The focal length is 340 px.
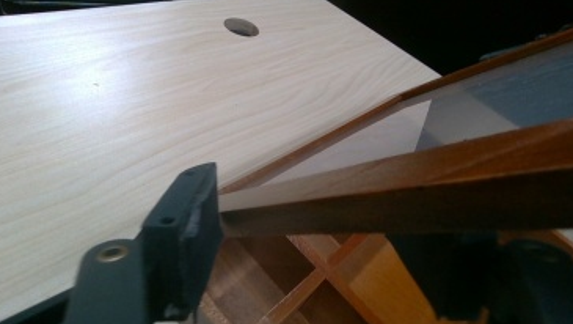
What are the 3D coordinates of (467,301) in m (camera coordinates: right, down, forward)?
(0.040, 0.031, 0.076)

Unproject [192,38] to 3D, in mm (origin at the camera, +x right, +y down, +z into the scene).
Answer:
(-114, -149, 409)

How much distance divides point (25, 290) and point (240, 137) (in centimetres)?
19.6

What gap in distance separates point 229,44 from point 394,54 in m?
0.287

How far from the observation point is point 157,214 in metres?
0.075

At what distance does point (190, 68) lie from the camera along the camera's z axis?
0.368 m

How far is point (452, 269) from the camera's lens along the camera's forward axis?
0.074 meters

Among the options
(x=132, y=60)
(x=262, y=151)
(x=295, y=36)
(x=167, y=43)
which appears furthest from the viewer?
(x=295, y=36)

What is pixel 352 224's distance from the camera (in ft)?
0.254

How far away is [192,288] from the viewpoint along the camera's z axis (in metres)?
0.077

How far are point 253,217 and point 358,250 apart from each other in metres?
0.187

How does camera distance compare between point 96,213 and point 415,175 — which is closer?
point 415,175

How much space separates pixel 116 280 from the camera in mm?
59

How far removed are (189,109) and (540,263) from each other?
0.992ft

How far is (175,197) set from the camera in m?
0.082

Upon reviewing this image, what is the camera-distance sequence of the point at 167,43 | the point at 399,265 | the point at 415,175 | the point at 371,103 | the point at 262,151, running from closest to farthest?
the point at 415,175
the point at 399,265
the point at 262,151
the point at 167,43
the point at 371,103

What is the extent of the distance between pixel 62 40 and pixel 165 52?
3.96 inches

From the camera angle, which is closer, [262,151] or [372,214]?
[372,214]

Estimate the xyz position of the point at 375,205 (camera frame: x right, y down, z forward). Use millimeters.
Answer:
(18, 9, 71)

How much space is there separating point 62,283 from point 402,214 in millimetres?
204

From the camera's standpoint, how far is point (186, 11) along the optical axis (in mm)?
449

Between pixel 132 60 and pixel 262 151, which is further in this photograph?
pixel 132 60

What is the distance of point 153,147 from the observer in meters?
0.278
